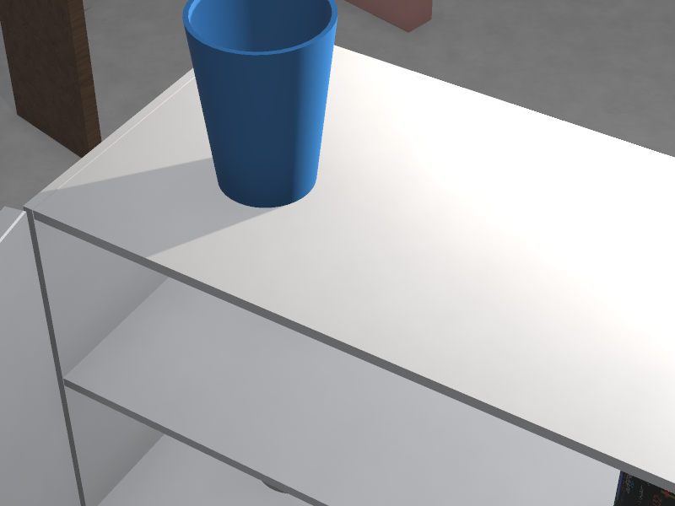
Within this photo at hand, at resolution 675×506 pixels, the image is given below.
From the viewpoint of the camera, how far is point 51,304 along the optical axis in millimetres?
830

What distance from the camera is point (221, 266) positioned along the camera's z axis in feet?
2.450

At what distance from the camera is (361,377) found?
870mm

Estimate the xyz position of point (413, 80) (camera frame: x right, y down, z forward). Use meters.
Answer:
(0.047, -0.107, 0.878)

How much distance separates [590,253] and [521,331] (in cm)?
7.3

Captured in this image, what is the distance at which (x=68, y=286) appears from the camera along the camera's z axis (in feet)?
2.755

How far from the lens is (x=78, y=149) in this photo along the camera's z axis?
8.974ft

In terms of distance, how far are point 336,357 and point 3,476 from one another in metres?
0.211

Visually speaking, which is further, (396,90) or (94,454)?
(94,454)

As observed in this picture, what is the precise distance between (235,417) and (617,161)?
26.9 cm

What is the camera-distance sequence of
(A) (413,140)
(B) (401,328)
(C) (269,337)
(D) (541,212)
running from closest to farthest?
(B) (401,328), (D) (541,212), (A) (413,140), (C) (269,337)

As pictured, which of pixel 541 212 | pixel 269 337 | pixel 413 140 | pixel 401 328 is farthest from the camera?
pixel 269 337

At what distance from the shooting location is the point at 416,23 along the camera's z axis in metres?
3.090

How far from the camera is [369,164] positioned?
0.813 m

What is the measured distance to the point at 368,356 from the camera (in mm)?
700

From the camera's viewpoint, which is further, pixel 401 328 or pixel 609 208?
pixel 609 208

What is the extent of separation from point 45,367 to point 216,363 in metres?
0.104

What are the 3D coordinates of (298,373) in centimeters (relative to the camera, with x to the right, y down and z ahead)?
(-2.4, 7.4, 87.2)

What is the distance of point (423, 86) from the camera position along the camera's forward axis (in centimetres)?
87.3

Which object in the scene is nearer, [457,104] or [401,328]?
[401,328]

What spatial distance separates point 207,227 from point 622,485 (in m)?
0.259

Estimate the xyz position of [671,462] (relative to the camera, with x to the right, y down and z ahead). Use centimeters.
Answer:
(15.1, 9.5, 64.5)

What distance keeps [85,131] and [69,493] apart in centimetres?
181.9
